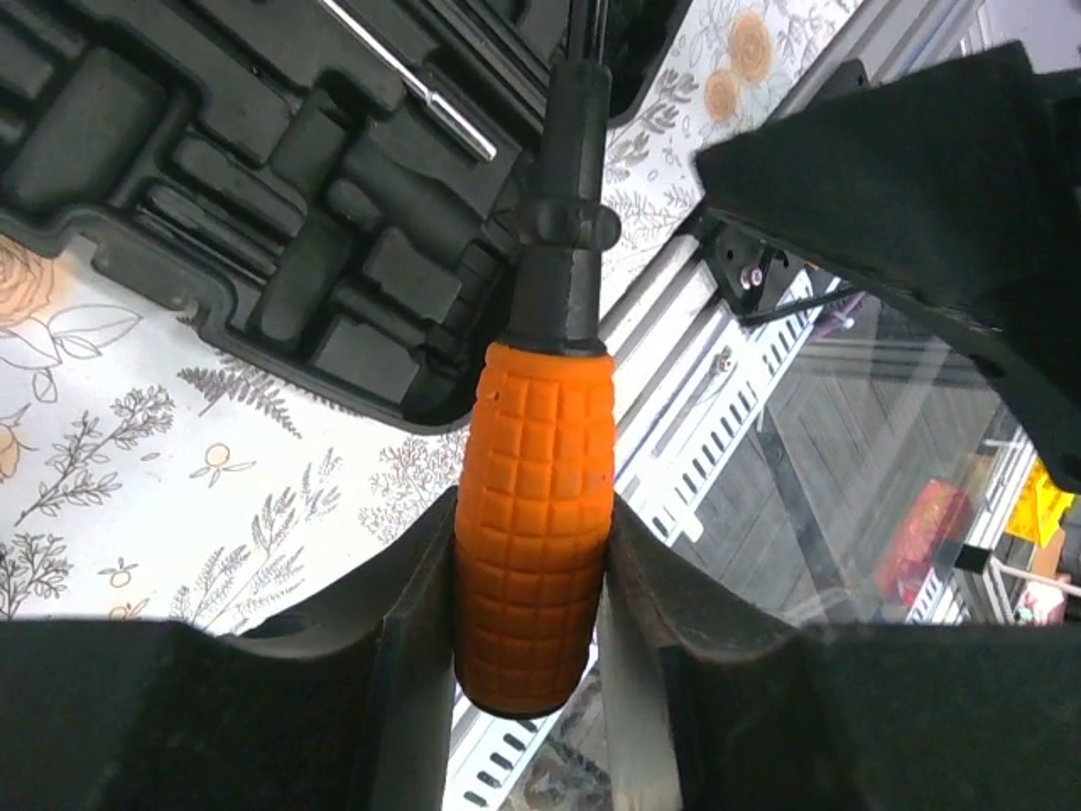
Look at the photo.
Measured across, the orange handle comes to 1.0in.
The orange handle has a depth from the camera of 3.9in.
The distance separating the black tool case @ column 254, row 173 and the orange handle @ column 534, row 497 is roughly 6.9in.
